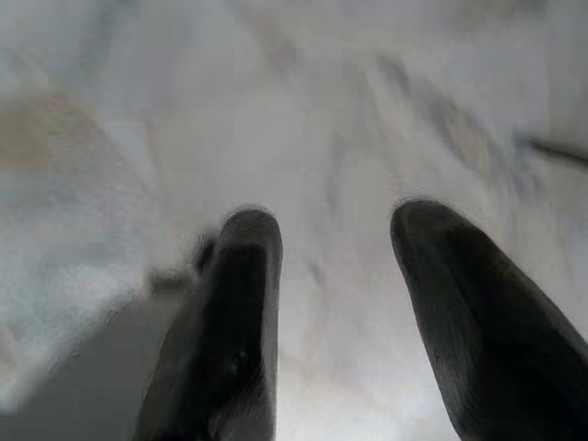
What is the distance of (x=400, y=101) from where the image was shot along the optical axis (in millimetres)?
687

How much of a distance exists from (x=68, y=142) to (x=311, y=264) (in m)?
0.467

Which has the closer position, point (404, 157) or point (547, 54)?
point (404, 157)

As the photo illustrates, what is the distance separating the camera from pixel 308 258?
2.202ft

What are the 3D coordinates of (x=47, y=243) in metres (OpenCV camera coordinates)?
(-0.420, 0.039, 0.661)

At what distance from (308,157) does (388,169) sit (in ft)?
0.462

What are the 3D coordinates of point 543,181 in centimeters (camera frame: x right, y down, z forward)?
(45.9, -7.2, 71.2)

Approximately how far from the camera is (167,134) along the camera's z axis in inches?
26.34

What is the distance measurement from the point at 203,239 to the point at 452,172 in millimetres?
451

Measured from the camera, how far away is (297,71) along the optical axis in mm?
679

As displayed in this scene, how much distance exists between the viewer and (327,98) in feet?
2.230

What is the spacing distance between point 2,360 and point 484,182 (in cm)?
88.9

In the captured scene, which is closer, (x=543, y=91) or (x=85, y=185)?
(x=85, y=185)

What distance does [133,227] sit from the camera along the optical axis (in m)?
0.665

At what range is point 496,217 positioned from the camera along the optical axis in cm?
69.2

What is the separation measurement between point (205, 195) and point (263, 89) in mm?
211

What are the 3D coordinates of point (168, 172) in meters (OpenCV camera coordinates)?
(-0.216, -0.082, 0.668)

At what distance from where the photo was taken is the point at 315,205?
67.3cm

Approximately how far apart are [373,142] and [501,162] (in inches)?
9.44

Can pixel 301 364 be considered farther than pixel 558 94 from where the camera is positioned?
No

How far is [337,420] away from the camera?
674mm
